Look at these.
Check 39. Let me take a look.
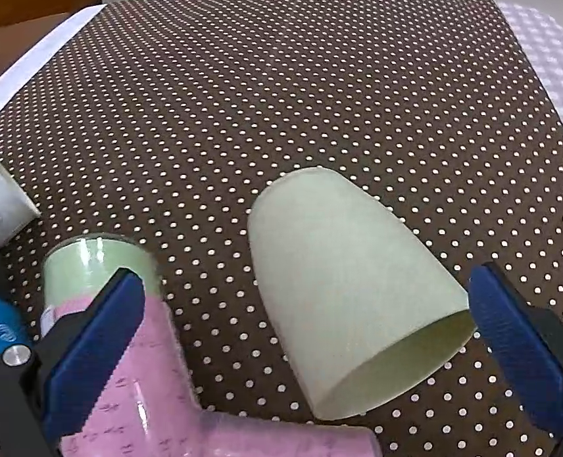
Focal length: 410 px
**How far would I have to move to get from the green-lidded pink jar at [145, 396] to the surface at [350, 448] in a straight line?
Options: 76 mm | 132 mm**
76 mm

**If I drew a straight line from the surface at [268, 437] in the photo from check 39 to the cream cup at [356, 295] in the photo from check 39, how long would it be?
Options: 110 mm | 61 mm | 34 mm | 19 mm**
61 mm

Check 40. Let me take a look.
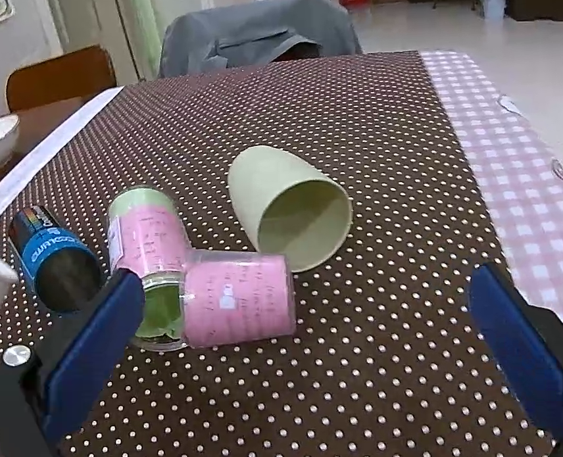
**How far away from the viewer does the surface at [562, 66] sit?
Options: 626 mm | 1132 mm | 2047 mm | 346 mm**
2047 mm

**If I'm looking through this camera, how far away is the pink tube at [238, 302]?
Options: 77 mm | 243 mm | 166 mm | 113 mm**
243 mm

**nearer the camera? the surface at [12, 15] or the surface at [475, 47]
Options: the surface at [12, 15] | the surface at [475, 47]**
the surface at [12, 15]

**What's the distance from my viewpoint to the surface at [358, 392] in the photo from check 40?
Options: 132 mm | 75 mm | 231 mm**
231 mm

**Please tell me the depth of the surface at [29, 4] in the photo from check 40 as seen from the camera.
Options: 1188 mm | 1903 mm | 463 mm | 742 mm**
1188 mm

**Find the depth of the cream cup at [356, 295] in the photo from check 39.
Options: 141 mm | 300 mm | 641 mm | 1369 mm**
141 mm

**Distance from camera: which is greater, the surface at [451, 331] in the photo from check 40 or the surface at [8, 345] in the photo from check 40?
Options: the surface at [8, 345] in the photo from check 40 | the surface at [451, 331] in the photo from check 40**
the surface at [8, 345] in the photo from check 40

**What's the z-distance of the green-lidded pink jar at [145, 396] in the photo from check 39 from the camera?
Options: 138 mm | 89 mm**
138 mm

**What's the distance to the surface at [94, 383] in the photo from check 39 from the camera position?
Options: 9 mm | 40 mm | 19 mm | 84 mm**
84 mm

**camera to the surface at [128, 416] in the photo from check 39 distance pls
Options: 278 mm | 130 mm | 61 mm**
130 mm

